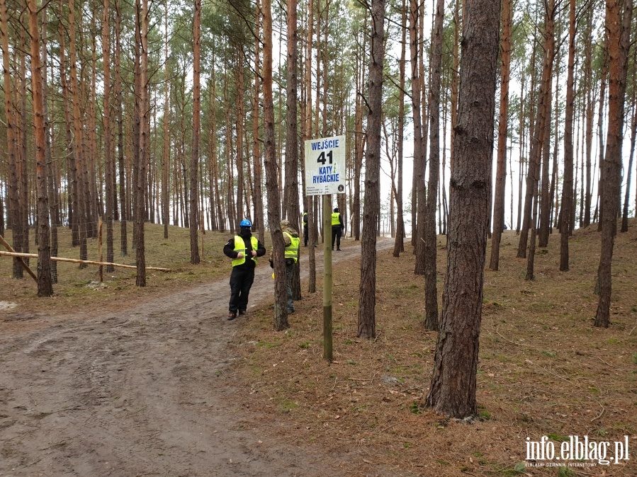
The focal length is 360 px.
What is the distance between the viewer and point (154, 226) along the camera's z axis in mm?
29171

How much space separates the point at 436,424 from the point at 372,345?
2.34 metres

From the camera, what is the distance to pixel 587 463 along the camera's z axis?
295 centimetres

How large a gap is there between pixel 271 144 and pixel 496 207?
29.6ft

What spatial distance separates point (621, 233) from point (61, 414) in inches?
845

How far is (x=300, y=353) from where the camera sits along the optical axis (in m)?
5.63

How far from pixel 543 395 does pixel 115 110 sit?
20954 millimetres

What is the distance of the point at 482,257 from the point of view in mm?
3467

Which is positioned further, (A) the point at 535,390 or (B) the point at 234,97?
(B) the point at 234,97

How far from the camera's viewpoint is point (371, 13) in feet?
18.9

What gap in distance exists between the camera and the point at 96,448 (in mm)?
3286

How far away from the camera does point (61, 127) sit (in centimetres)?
2521

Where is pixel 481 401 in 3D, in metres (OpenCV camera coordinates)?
(1.77, 1.77, 3.93)

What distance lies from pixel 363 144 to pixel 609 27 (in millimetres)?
15160

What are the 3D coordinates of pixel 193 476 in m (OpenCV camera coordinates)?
(-1.01, 1.93, 2.93)

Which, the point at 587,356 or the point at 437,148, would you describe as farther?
the point at 437,148

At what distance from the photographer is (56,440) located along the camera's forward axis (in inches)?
133

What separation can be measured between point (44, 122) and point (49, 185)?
1041 centimetres

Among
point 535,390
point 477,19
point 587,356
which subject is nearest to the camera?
point 477,19

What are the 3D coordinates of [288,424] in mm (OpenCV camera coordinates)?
(-308, 1934, 3756)

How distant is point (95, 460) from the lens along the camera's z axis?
312 centimetres

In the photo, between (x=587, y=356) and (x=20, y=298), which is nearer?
(x=587, y=356)

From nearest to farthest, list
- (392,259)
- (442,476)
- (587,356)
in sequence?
1. (442,476)
2. (587,356)
3. (392,259)
